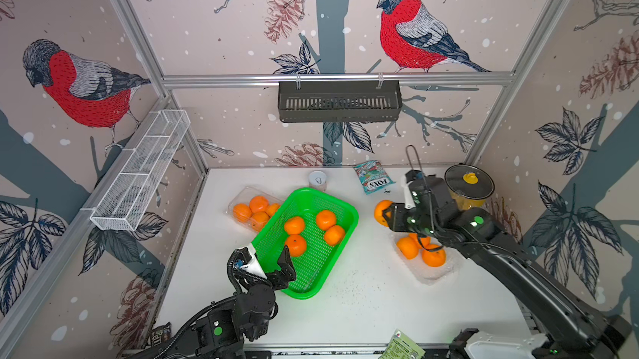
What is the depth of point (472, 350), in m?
0.625
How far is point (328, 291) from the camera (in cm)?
87.9
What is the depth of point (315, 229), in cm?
102.5
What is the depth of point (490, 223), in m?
0.486
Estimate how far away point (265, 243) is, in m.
0.930
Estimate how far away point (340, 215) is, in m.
1.012
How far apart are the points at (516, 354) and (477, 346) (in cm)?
10.9
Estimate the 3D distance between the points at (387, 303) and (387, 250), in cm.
17.9
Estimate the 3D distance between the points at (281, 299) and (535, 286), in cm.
59.4
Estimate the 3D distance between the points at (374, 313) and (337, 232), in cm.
27.1
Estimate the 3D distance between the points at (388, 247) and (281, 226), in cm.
38.7
